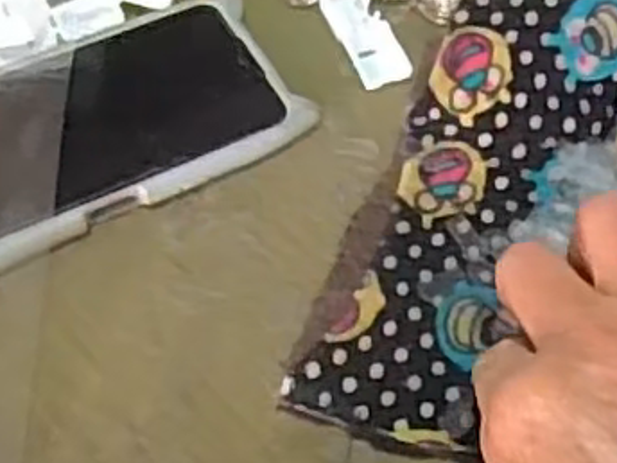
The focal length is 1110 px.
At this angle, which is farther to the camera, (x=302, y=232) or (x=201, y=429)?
(x=302, y=232)

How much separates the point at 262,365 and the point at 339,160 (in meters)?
0.09

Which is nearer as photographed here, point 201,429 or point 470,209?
point 201,429

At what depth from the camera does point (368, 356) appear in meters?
0.36

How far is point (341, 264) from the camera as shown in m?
0.38

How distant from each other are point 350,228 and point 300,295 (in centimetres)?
3.2

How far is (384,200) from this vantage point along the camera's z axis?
39.9 centimetres

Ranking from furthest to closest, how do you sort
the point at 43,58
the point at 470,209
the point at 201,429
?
the point at 43,58 → the point at 470,209 → the point at 201,429

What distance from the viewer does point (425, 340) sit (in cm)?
36.6

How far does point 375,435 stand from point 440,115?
12.3 centimetres

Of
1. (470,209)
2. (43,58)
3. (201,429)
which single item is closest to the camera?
(201,429)

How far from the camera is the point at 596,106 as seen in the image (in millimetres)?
410

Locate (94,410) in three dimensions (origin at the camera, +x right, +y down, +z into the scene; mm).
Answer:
(-67, 56, 354)

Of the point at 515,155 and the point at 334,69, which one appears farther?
the point at 334,69

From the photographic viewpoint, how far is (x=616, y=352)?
27.0cm

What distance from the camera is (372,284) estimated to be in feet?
1.23

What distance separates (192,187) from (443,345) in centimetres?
10.8

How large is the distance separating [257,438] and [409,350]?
0.06 m

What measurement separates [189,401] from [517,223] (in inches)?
5.07

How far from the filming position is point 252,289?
0.38 meters

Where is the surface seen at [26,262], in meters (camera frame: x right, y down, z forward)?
(-0.096, 0.011, 0.380)

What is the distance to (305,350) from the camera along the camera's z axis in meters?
0.37

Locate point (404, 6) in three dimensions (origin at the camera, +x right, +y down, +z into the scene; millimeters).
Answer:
(40, -93, 455)
